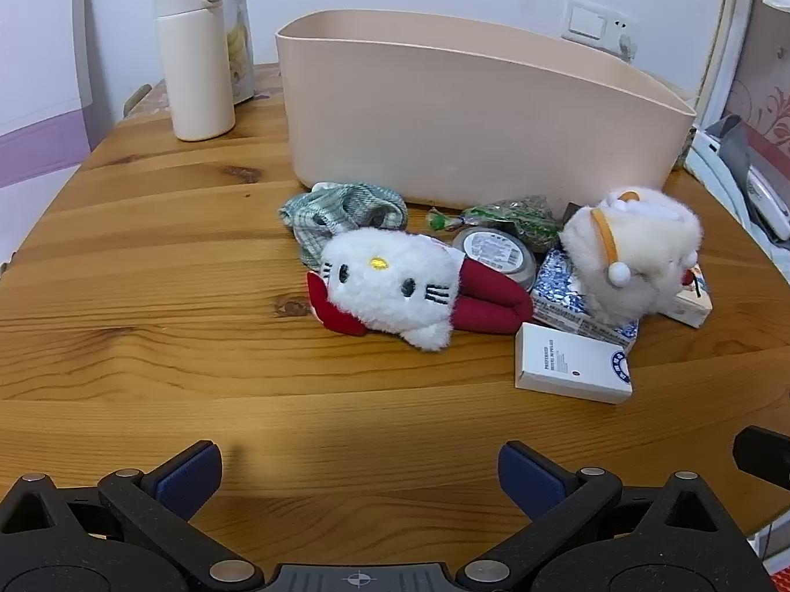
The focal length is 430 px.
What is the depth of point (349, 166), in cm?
26.4
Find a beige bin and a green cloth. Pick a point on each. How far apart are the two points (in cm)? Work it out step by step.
Beige bin: at (456, 112), depth ~ 21.8 cm
Green cloth: at (321, 214), depth ~ 20.9 cm
Offset in the image plane ~ 10.0 cm
Depth offset = 21.8 - 20.9 = 0.9 cm
Distance = sqrt(offset in the image plane**2 + depth offset**2) = sqrt(10.0**2 + 0.9**2) = 10.0 cm
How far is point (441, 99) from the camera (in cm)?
21.3
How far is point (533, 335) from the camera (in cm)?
19.7
